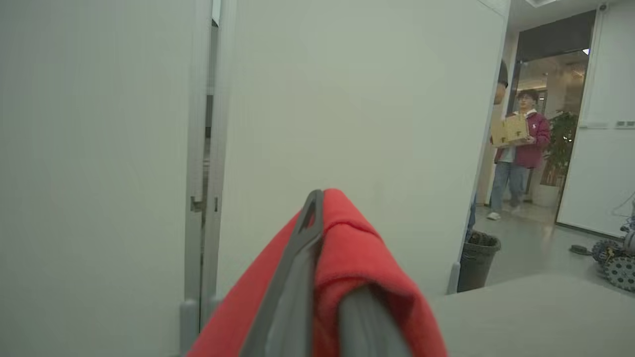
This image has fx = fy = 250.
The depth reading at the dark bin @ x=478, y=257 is 107.2 cm.
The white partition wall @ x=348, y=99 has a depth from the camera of 68.3 cm.
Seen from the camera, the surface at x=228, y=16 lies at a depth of 53.0 cm.
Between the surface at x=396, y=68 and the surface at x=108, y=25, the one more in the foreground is the surface at x=108, y=25.
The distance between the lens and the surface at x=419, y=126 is 80.7 cm.
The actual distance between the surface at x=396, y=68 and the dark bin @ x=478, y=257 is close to 91.1 cm.
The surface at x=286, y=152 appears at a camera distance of 63.9 cm.
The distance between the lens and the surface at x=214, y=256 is 60.8 cm.
